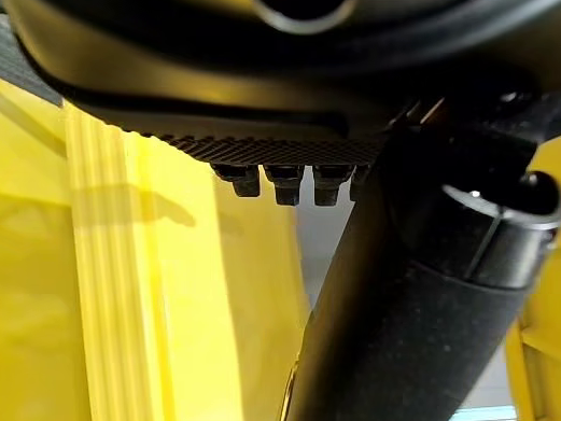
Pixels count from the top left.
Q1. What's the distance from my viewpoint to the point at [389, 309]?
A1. Roughly 0.060 m.

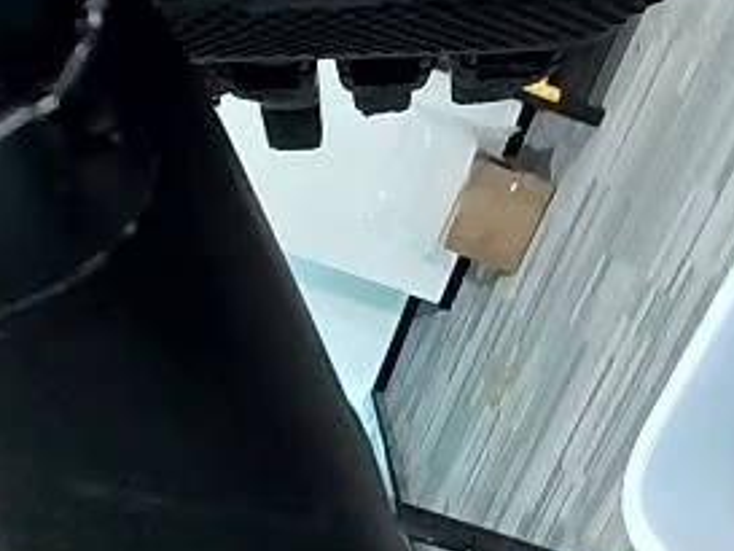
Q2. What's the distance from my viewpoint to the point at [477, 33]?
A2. Roughly 0.075 m.

